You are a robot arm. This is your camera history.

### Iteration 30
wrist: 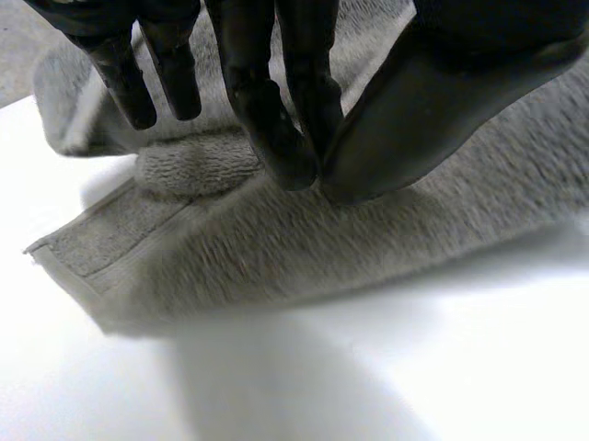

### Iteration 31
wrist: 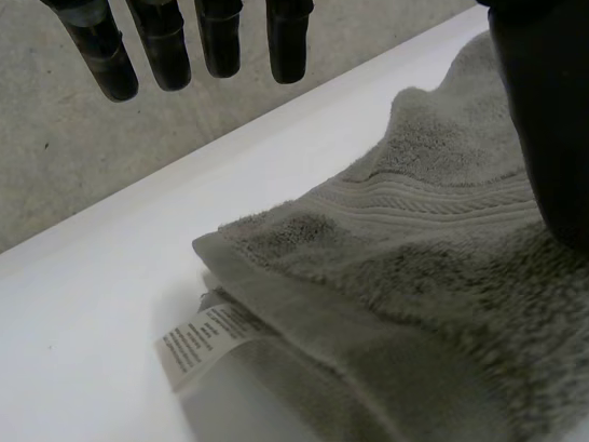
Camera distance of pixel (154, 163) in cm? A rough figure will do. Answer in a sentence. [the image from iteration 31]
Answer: Relative to the camera, pixel (154, 163) sits at a depth of 61 cm.
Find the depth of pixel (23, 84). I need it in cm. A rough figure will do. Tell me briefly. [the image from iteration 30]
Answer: The camera depth at pixel (23, 84) is 56 cm.
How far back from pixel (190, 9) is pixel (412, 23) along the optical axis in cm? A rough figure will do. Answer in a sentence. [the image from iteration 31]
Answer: Behind pixel (190, 9), at a greater camera distance, sits pixel (412, 23), by 15 cm.
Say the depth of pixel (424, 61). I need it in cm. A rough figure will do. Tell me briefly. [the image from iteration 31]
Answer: The camera is separated from pixel (424, 61) by 60 cm.
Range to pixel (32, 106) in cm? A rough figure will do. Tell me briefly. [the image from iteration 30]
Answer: The range from the camera to pixel (32, 106) is 52 cm.
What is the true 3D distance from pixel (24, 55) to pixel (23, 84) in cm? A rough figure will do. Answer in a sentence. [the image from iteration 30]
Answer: Taking depth into account, pixel (24, 55) and pixel (23, 84) are 4 cm apart.
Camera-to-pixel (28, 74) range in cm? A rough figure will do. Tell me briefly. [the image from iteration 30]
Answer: In camera coordinates, pixel (28, 74) has a depth of 56 cm.
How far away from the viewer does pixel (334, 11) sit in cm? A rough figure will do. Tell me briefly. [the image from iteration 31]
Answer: Pixel (334, 11) appears at a camera distance of 67 cm.
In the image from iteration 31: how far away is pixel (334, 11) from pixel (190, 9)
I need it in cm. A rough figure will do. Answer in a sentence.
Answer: Measured point to point, pixel (190, 9) and pixel (334, 11) are 23 cm apart.
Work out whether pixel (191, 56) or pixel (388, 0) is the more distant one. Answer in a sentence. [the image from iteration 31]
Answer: In terms of distance to the camera, between pixel (191, 56) and pixel (388, 0) the larger belongs to pixel (388, 0).
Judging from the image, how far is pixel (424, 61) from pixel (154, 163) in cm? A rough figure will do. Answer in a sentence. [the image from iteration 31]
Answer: Measured point to point, pixel (424, 61) and pixel (154, 163) are 41 cm apart.
